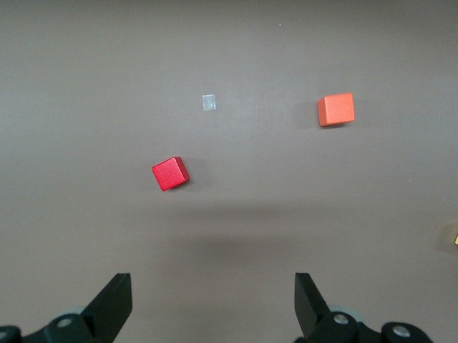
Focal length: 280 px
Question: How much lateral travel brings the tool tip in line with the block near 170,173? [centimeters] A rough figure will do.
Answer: left 10

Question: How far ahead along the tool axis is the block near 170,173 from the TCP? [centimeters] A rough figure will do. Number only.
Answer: 35

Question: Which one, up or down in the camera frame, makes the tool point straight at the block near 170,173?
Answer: up

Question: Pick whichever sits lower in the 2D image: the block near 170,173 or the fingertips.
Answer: the fingertips

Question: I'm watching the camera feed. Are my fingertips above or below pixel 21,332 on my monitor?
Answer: above

